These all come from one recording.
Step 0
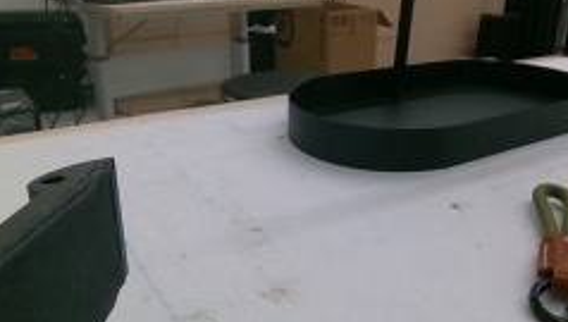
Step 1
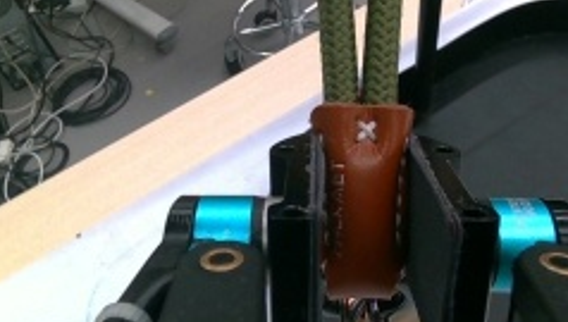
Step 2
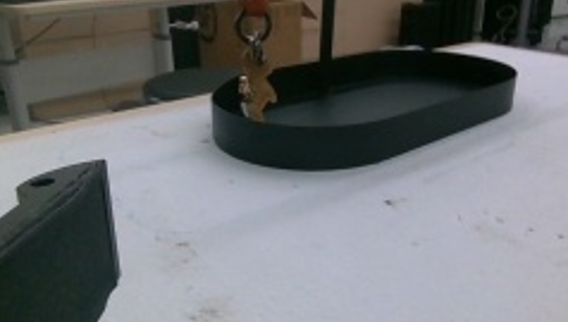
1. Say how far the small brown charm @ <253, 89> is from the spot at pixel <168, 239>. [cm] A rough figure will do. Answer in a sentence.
The straight-line distance between the small brown charm @ <253, 89> and the spot at pixel <168, 239> is 14 centimeters.
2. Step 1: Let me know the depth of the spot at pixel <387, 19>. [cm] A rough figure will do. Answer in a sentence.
Along the camera's viewing axis, the spot at pixel <387, 19> is 8 centimeters out.
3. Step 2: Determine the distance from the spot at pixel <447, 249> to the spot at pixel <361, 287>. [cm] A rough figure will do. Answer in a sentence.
The segment joining the spot at pixel <447, 249> and the spot at pixel <361, 287> has a length of 5 centimeters.
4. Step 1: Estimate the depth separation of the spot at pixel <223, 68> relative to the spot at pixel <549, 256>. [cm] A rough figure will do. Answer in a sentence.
The additional distance from the camera to the spot at pixel <223, 68>, beyond the spot at pixel <549, 256>, is 143 centimeters.
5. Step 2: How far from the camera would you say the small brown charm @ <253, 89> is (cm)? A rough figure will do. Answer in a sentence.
The depth of the small brown charm @ <253, 89> is 37 centimeters.
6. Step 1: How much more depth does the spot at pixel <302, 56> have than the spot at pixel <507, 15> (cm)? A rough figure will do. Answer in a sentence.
Measured from the camera, the spot at pixel <302, 56> sits behind the spot at pixel <507, 15> by 8 centimeters.
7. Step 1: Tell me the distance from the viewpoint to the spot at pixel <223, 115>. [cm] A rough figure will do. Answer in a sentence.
The z-distance from the camera to the spot at pixel <223, 115> is 40 centimeters.
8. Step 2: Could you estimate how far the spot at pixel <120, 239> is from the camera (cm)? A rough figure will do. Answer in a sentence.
The z-distance from the camera to the spot at pixel <120, 239> is 26 centimeters.
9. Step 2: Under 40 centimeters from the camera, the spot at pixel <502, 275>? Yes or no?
Yes.
